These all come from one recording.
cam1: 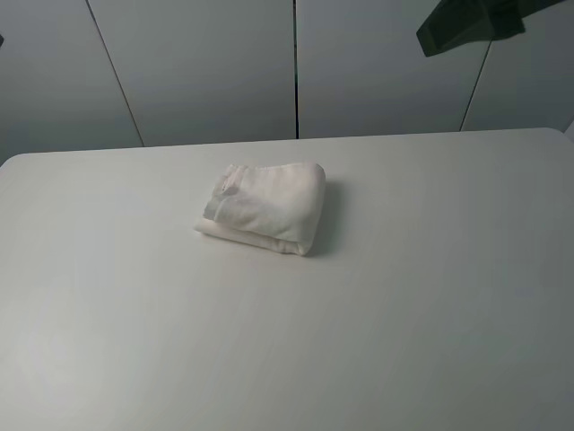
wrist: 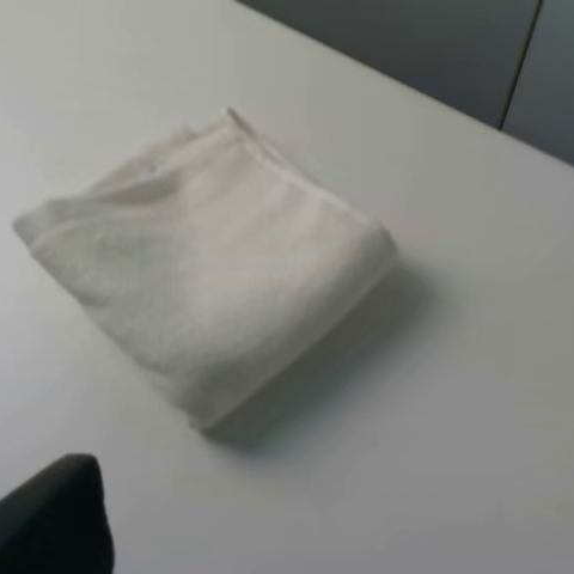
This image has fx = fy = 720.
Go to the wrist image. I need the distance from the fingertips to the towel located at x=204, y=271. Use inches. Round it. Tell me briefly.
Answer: 13 in, roughly.
